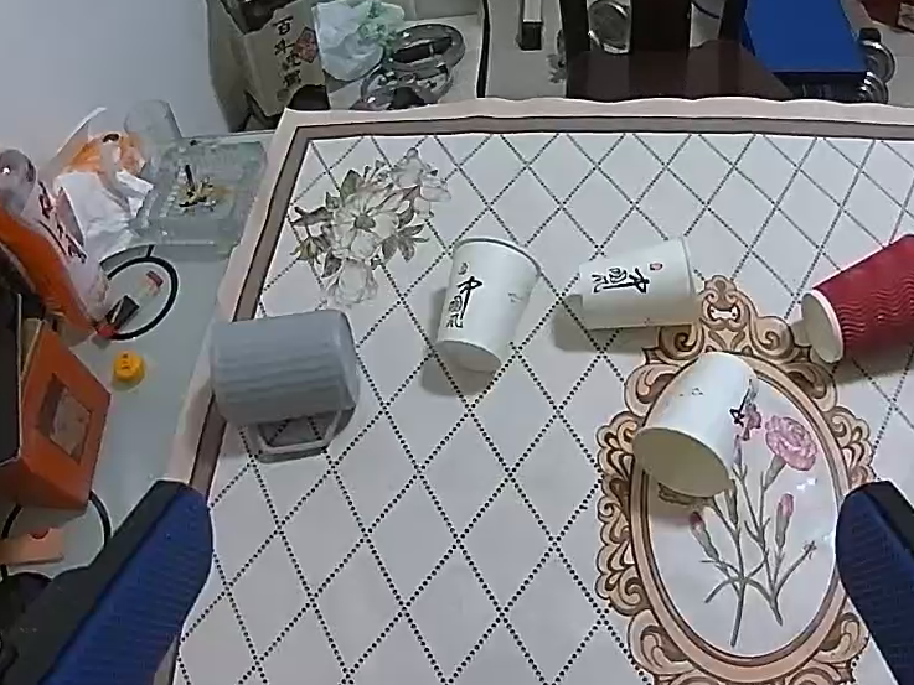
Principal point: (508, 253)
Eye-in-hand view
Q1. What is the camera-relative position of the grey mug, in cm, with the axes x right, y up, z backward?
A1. -17.4, -7.8, -53.9

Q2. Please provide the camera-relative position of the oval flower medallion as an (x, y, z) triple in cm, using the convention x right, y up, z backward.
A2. 16.3, -20.0, -50.7

